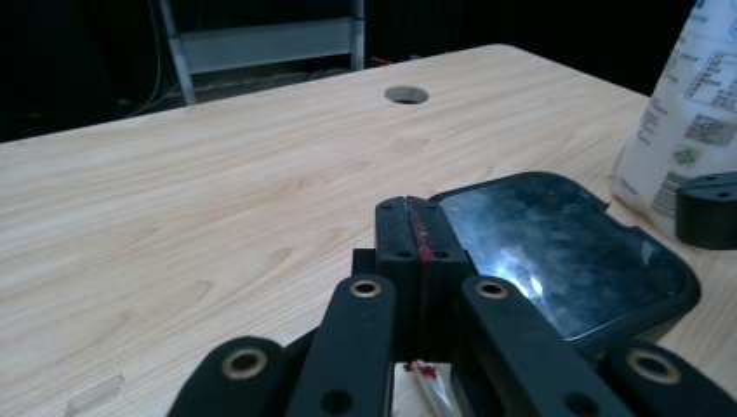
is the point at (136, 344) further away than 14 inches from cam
no

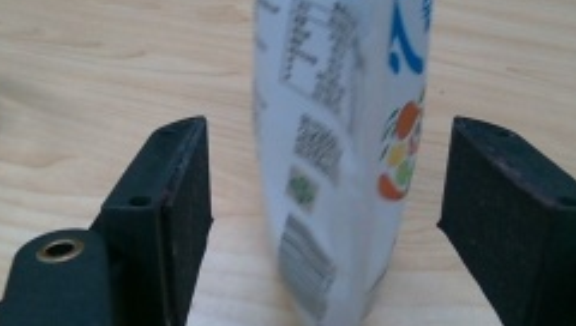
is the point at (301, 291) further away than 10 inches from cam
no

